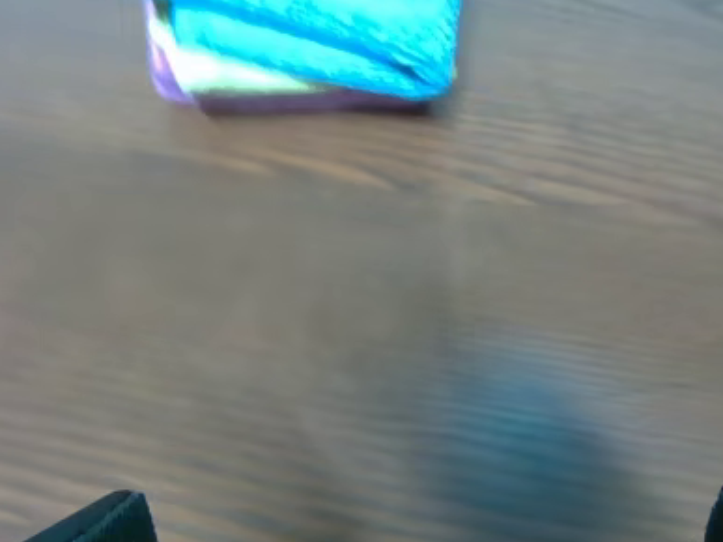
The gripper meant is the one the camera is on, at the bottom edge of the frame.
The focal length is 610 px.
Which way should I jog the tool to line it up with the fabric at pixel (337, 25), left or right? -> left
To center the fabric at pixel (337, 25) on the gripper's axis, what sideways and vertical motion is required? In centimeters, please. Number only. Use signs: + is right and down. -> (-3.7, -6.5)
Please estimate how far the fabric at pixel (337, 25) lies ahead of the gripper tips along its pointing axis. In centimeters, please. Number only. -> 23.5
